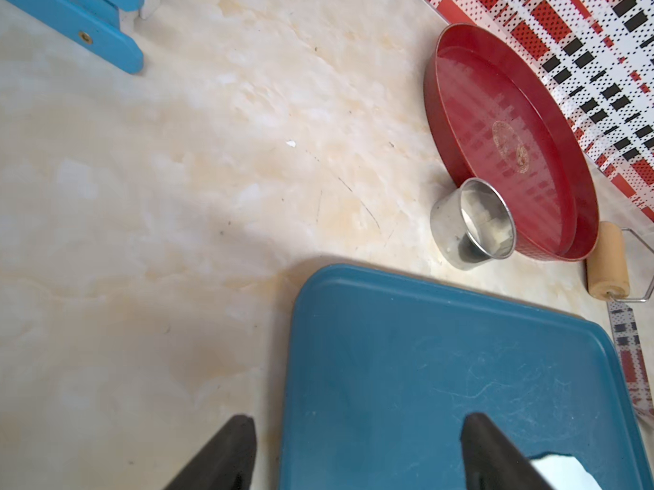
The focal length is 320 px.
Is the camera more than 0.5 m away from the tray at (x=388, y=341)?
No
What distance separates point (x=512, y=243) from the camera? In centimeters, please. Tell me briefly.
The estimated depth of point (x=512, y=243) from the camera is 26 cm.
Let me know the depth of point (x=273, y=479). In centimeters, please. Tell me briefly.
Point (x=273, y=479) lies at roughly 16 cm from the camera.
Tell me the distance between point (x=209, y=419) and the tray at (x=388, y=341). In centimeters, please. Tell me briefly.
Taking depth into account, point (x=209, y=419) and the tray at (x=388, y=341) are 11 cm apart.
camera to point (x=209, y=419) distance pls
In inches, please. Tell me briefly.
From where the picture was taken, point (x=209, y=419) is about 6 in away.
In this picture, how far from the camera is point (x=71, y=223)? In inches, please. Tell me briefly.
In camera coordinates, point (x=71, y=223) has a depth of 6 in.
